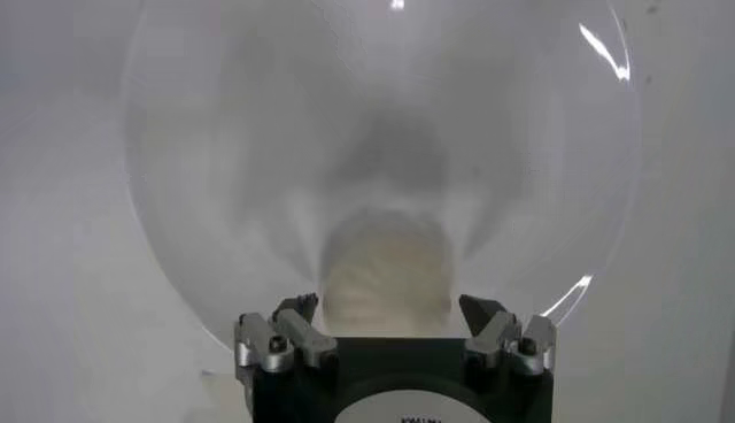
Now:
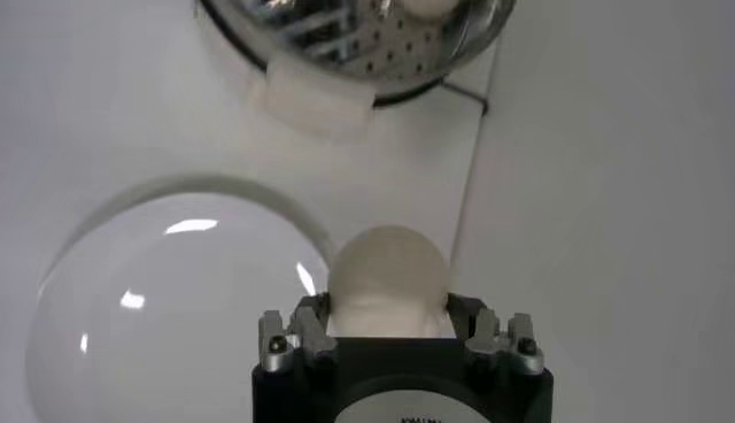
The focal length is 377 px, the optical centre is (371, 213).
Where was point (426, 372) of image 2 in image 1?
on the gripper
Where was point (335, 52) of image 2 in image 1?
out of view
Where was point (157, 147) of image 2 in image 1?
out of view
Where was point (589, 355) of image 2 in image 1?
out of view
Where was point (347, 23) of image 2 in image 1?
out of view
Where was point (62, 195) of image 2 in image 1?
out of view
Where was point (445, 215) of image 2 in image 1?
out of view
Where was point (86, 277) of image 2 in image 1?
[195, 56]
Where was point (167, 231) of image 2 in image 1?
out of view
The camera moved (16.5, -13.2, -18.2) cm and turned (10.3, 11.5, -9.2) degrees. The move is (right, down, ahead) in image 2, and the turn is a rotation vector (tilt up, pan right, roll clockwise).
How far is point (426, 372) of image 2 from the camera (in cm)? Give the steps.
Match in image 1: it moves with the camera, so can't triangulate
Estimated depth: about 14.3 cm
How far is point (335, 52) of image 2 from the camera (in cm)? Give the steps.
Match in image 1: out of view, so can't triangulate
Estimated depth: about 34.9 cm
